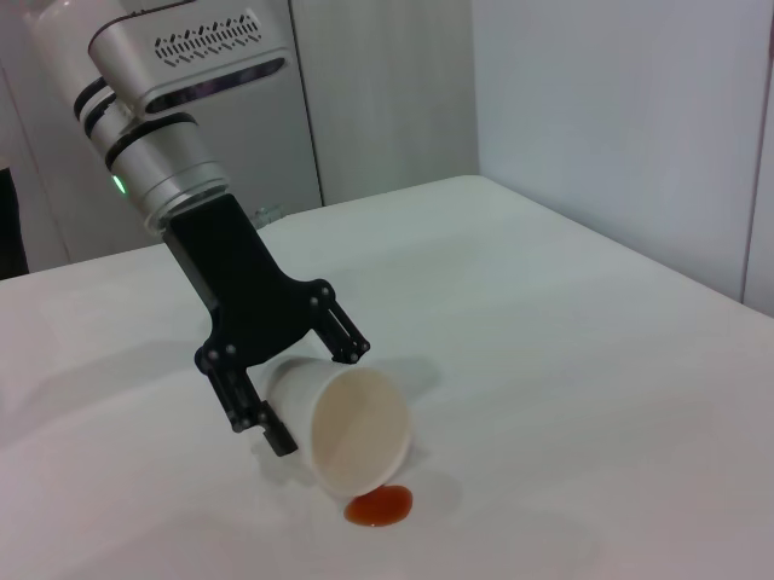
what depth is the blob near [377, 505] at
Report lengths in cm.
That's 41.8 centimeters.
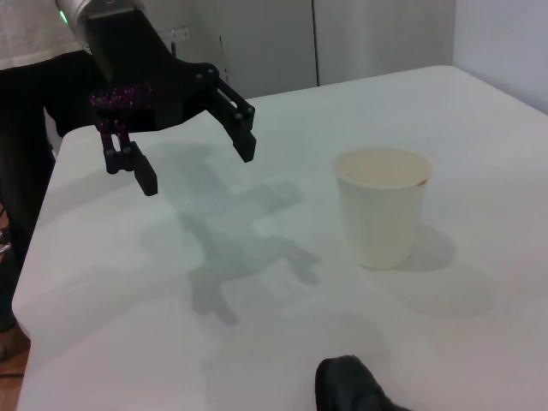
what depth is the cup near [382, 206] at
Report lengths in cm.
That's 38.5 centimeters.
